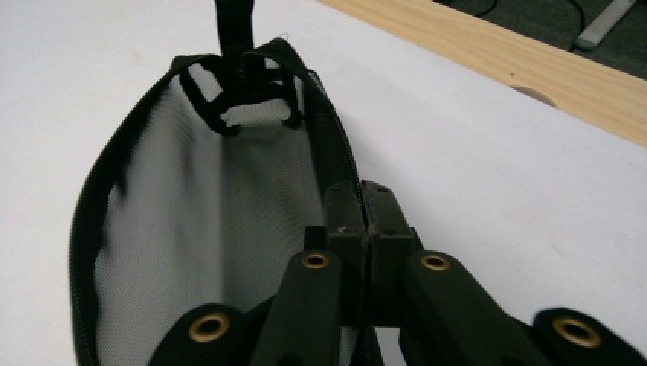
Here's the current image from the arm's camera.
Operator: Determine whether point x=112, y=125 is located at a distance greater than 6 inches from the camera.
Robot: Yep
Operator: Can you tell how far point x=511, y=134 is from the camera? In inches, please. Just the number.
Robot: 8.0
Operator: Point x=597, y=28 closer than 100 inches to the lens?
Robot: Yep
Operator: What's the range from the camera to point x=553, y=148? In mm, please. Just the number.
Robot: 195
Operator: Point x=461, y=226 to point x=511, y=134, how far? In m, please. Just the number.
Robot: 0.074
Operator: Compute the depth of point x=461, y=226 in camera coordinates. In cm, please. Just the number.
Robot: 17.3
